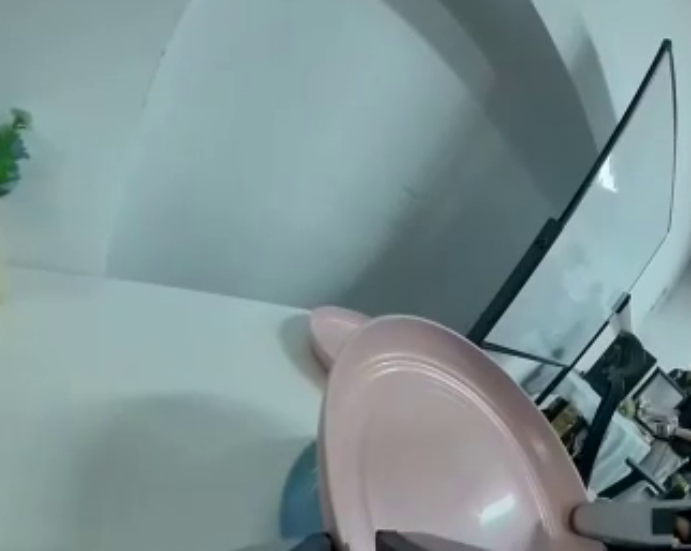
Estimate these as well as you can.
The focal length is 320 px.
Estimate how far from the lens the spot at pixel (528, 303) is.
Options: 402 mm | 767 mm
767 mm
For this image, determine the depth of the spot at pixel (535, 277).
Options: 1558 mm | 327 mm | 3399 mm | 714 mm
714 mm
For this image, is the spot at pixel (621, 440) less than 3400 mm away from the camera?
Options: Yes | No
Yes
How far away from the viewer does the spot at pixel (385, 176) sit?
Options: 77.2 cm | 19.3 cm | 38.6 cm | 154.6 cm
77.2 cm
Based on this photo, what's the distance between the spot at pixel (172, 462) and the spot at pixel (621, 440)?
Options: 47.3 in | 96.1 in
96.1 in
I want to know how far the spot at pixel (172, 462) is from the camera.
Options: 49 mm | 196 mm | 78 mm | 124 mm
196 mm
